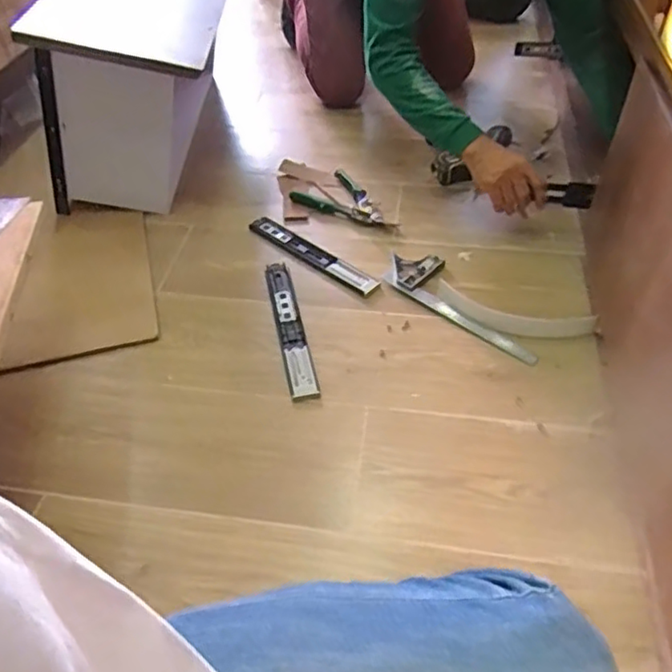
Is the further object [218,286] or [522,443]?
[218,286]

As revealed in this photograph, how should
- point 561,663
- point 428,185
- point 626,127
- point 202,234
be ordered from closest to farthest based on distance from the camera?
point 561,663, point 626,127, point 202,234, point 428,185

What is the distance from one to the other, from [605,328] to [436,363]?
0.267 metres

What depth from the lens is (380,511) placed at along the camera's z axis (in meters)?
0.795

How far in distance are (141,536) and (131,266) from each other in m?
0.551

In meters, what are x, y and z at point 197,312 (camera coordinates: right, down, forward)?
(-0.237, -0.041, 1.061)

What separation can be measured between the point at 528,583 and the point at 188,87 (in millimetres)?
1581

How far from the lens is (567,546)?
739 millimetres

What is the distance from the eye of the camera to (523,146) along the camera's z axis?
58.58 inches

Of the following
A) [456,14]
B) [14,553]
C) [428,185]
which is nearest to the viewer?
[14,553]

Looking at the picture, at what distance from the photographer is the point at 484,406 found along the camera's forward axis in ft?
2.965

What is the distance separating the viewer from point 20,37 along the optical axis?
97.4cm

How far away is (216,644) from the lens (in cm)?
35.7

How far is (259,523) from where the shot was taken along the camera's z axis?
78.1 centimetres

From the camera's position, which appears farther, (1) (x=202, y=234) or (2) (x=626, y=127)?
(1) (x=202, y=234)

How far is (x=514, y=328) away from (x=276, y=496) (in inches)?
18.70

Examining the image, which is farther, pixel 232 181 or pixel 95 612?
pixel 232 181

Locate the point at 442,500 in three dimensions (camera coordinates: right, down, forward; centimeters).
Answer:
(13.7, 21.3, 79.9)

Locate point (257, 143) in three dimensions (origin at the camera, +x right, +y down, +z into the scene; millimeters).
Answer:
(-224, -554, 1777)

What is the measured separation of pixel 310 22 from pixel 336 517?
1294 millimetres

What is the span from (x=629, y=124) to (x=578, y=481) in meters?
0.530

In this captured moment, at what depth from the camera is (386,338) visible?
1005 millimetres

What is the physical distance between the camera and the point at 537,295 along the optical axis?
1.065 m
